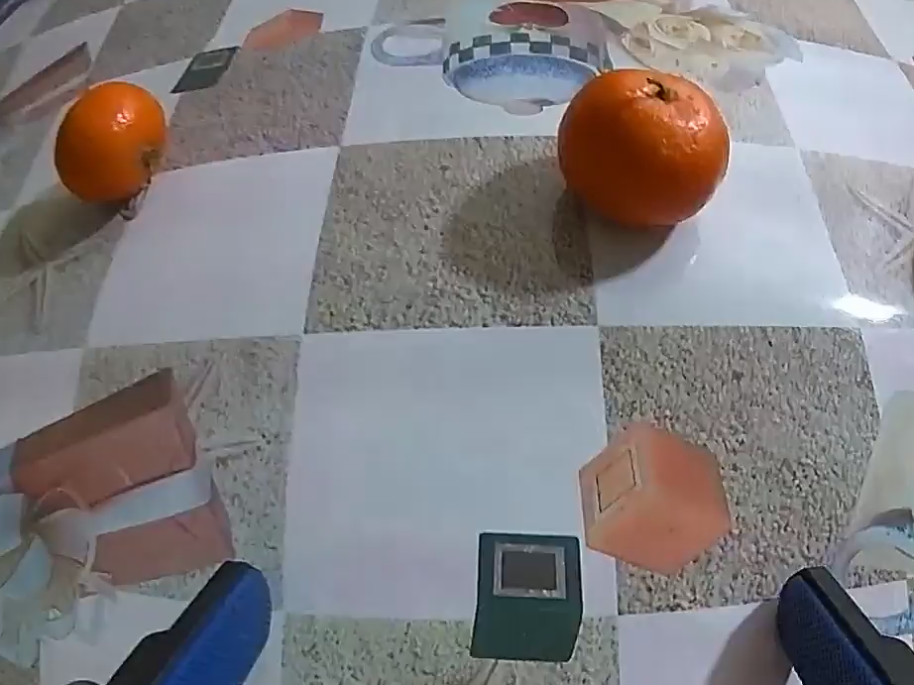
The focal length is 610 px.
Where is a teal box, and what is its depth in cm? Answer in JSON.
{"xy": [526, 599], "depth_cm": 11.1}
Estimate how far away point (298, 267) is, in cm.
14.2
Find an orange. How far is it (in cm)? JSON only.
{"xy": [642, 142], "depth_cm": 11.9}
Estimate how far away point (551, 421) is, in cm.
12.6
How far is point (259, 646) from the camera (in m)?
0.102
